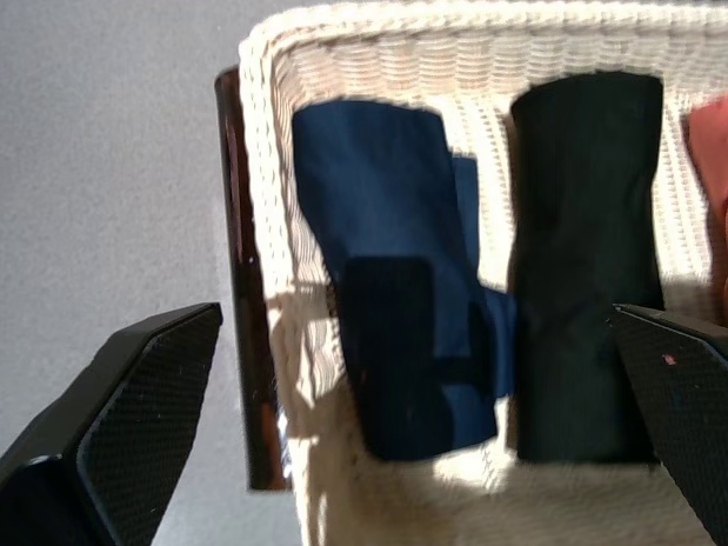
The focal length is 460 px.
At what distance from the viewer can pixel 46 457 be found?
0.198ft

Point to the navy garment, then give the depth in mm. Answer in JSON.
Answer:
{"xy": [391, 294], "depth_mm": 253}

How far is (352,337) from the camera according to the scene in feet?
0.865

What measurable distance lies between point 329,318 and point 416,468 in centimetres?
10.8

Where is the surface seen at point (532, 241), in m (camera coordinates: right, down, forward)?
(0.109, -0.020, 0.300)

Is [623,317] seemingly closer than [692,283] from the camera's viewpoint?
Yes

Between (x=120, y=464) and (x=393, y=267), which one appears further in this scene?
(x=393, y=267)

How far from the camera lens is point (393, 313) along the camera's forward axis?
0.253 metres

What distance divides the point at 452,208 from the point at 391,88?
9.3 cm

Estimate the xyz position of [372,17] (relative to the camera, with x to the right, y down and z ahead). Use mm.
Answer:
(5, -143, 256)

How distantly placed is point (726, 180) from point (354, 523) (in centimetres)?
33.6

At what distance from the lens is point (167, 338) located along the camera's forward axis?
0.286 feet

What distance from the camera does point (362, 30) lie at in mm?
259

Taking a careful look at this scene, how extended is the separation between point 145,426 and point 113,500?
1.3 cm

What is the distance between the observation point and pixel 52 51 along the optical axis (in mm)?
332

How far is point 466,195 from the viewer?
1.002ft

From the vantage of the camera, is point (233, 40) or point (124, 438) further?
point (233, 40)

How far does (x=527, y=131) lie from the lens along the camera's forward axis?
310 mm
